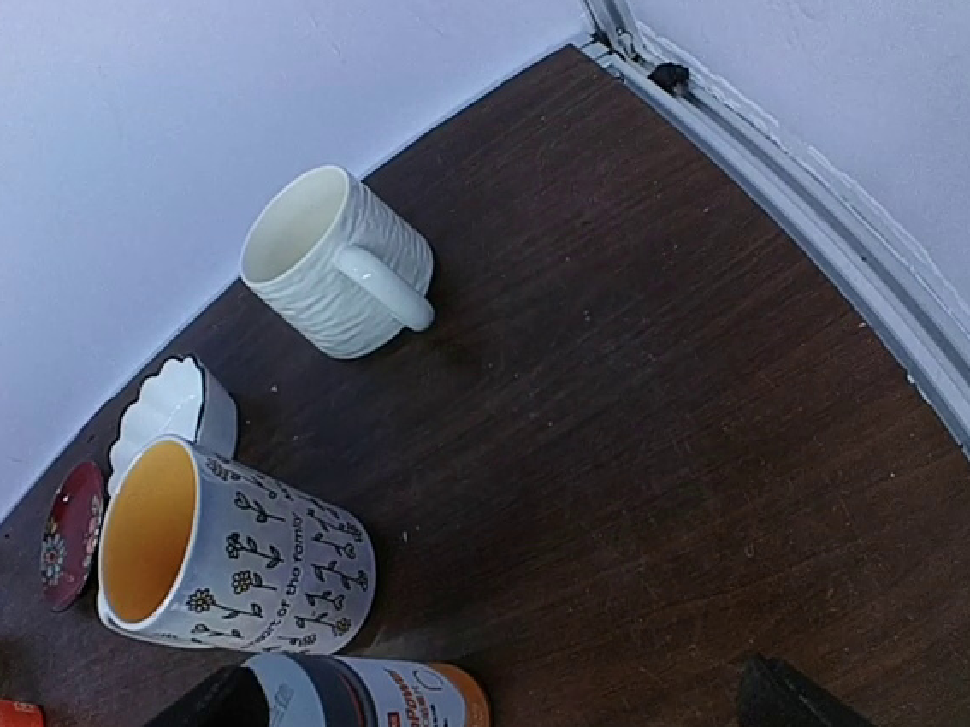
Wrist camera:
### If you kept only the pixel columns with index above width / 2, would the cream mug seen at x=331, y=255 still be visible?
no

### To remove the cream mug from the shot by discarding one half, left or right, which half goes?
left

